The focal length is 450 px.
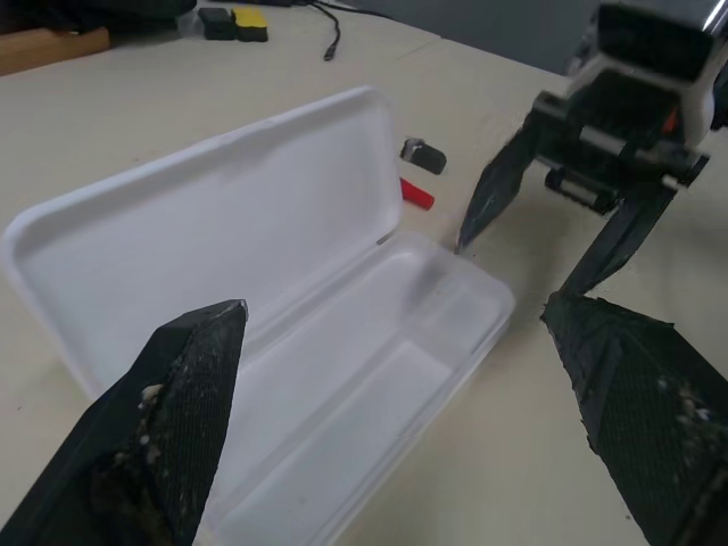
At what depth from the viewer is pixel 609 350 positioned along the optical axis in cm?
7.8

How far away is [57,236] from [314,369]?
128 mm

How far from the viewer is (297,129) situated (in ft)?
0.746

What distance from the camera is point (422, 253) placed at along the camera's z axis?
0.306 metres

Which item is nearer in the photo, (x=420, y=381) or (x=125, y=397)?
(x=125, y=397)

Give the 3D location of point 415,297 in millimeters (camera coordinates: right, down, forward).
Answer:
(31, 13, 276)

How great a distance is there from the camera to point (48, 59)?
47.2cm

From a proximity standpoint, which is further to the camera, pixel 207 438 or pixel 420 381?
pixel 420 381

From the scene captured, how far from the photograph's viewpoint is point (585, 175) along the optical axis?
206 mm

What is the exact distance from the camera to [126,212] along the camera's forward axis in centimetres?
17.3

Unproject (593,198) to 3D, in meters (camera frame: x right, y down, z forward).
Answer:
(0.107, -0.036, 0.210)

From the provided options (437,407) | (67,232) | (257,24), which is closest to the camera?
(67,232)

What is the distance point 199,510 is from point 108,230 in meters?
0.133

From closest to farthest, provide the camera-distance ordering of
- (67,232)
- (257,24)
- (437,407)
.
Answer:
(67,232)
(437,407)
(257,24)

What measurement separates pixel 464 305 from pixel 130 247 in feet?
0.612

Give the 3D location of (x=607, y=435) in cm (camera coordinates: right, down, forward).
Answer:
(4.2, 2.8, 7.8)

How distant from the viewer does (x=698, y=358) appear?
0.067 metres

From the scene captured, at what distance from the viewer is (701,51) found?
15.5 centimetres

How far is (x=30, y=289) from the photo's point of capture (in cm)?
15.4

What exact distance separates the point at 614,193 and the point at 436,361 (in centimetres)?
12.0

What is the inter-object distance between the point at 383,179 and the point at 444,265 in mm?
69

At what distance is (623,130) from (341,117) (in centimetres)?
13.9
